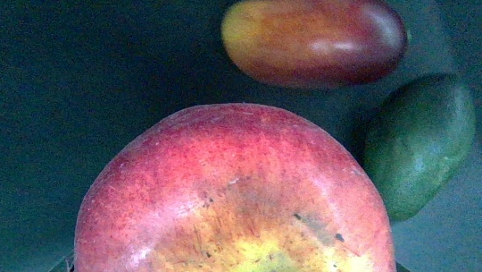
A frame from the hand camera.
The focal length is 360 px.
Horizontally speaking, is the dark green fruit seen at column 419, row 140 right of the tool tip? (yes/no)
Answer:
yes
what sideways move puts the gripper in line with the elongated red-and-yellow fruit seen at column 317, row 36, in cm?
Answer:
right 6.7 cm
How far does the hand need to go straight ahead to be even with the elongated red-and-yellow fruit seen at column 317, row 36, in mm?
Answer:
159 mm
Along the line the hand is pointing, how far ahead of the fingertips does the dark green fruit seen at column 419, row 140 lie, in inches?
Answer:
4.7 in
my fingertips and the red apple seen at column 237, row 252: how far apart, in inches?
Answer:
1.4 in
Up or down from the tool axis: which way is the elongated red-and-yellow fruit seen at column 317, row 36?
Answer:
up
